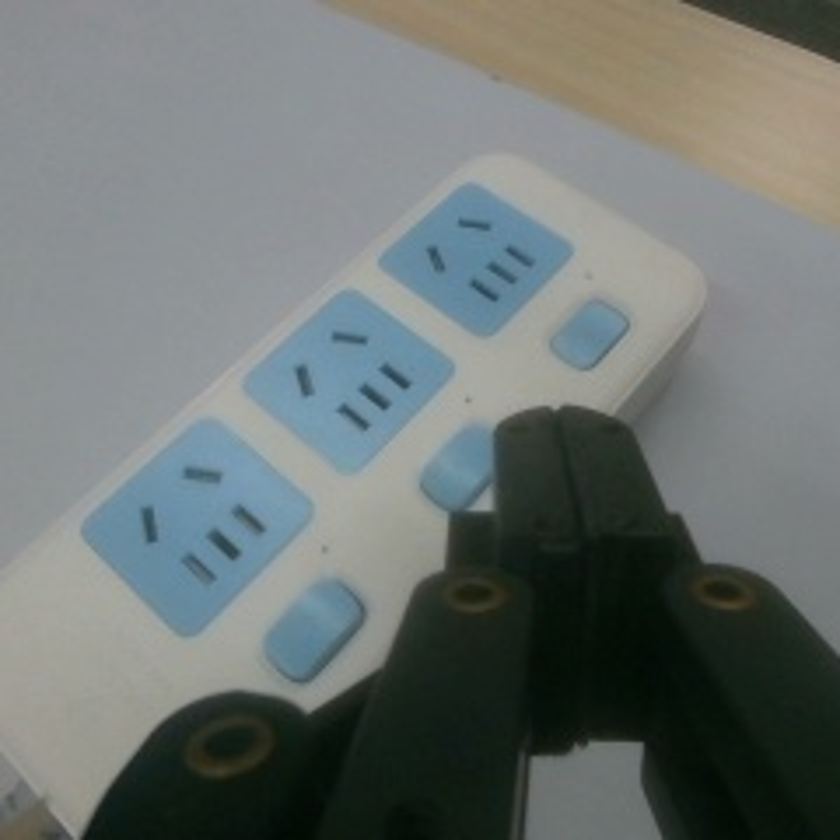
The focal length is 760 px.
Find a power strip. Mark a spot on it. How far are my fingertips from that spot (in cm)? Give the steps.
Where the fingertips would meet: at (548, 464), depth: about 11.2 cm
Power strip: at (225, 572), depth: about 14.5 cm
Forward = object depth - fingertip depth = 14.5 - 11.2 = 3.3 cm
Right of the fingertips: about -5.9 cm
Down from the fingertips: about 2.3 cm
Distance = sqrt(forward^2 + right^2 + down^2) = sqrt(3.3^2 + (-5.9)^2 + 2.3^2) = 7.1 cm
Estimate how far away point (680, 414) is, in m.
0.19
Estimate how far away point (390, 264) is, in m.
0.18
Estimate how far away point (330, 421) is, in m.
0.16
